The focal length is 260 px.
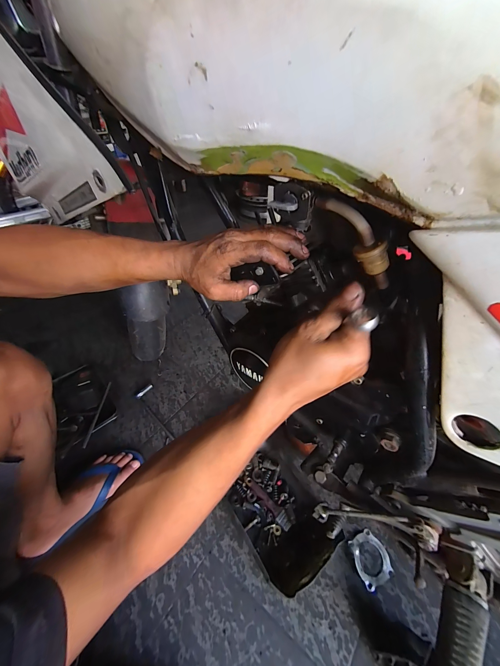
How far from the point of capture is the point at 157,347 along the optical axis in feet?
2.299

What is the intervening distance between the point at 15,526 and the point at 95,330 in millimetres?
760

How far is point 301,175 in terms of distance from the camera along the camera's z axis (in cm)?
19.8

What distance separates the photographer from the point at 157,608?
1.585ft

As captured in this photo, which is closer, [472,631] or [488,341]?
[488,341]

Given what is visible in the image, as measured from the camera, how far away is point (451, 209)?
14.8 centimetres

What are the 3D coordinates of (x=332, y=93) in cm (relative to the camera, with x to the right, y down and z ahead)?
(4.8, -13.9, 14.9)

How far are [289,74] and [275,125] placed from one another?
0.026m

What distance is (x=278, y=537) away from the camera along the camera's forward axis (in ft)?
1.806

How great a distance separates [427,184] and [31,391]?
19.58 inches

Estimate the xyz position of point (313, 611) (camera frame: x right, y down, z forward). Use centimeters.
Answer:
(12.0, 52.5, 48.4)

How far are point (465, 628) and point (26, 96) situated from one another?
0.634m

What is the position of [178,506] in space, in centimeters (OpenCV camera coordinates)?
(-6.8, 16.5, 24.4)

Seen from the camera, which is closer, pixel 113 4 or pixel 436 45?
pixel 436 45

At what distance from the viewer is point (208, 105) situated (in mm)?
188

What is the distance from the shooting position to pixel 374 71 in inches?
5.26

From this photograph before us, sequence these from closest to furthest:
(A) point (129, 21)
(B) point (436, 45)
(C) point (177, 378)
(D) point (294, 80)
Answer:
(B) point (436, 45) → (D) point (294, 80) → (A) point (129, 21) → (C) point (177, 378)

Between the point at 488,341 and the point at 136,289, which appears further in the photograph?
the point at 136,289

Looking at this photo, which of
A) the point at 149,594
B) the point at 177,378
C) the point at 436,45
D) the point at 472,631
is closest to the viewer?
the point at 436,45

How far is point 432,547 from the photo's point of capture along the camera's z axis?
28.6cm

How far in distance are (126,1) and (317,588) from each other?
82.6cm

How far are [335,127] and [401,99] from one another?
3.6cm

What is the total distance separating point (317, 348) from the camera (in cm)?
22.3
